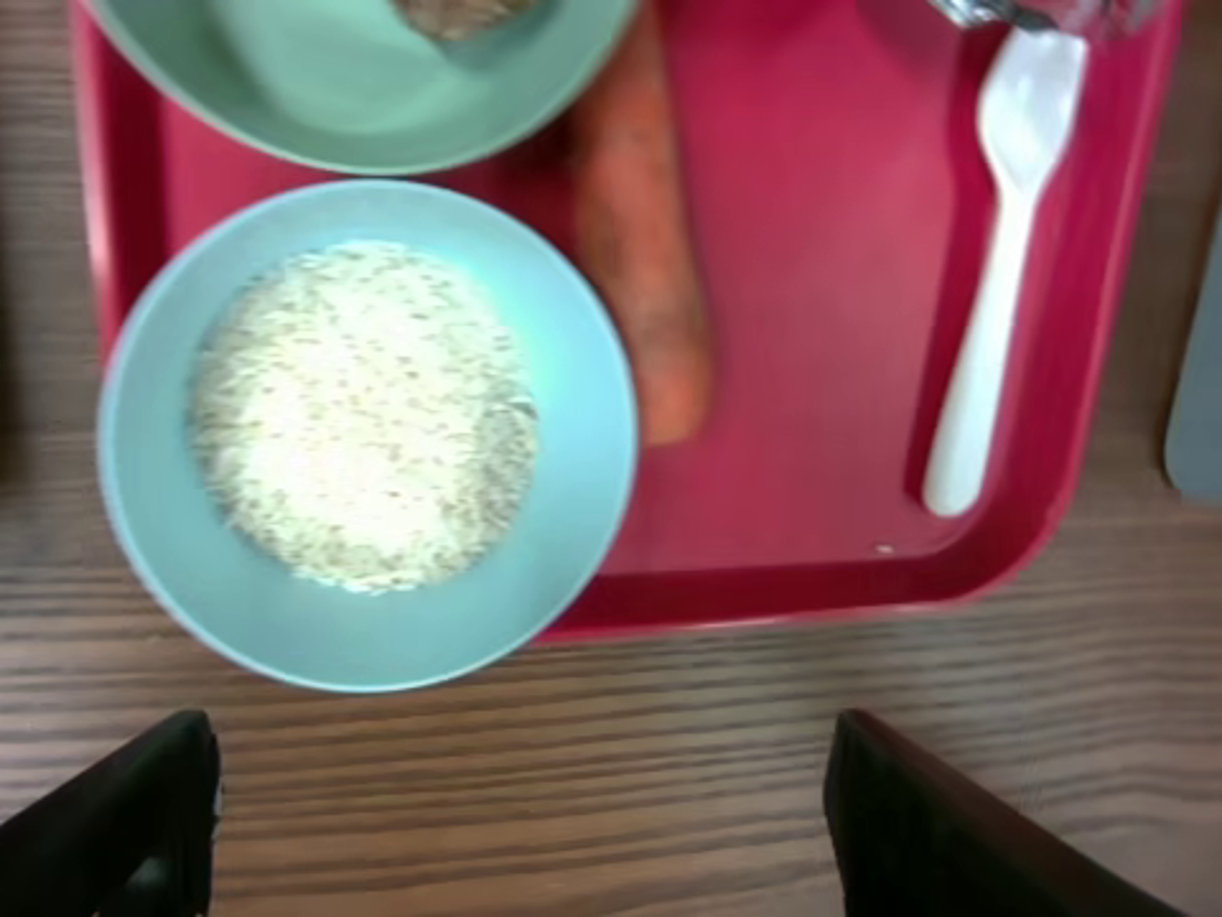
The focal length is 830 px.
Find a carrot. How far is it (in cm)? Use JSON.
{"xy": [635, 243], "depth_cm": 20.4}
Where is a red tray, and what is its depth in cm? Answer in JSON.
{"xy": [780, 531], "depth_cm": 27.3}
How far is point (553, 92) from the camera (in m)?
0.178
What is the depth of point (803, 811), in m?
0.310
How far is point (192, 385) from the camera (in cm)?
20.6
